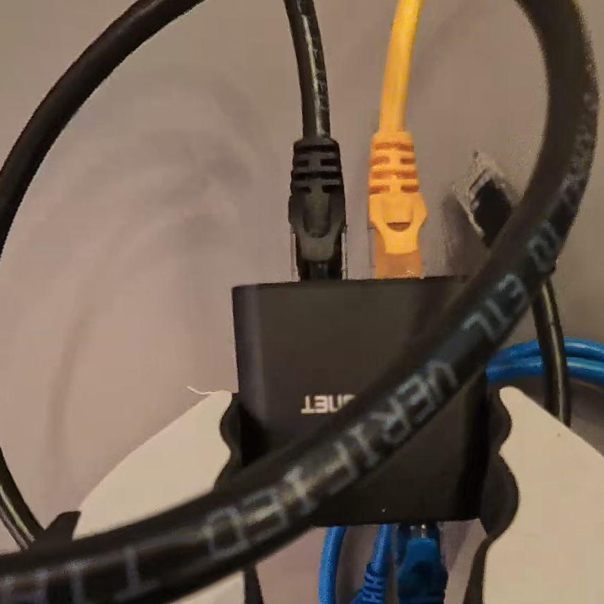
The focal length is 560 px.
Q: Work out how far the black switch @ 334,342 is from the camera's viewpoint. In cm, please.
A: About 11.3 cm
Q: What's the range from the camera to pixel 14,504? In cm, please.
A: About 13.4 cm
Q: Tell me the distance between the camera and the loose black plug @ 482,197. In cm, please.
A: About 16.1 cm
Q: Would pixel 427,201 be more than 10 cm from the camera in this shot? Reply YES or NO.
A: YES
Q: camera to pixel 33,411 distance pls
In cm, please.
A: About 20.8 cm
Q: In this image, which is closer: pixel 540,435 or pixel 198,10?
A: Pixel 540,435
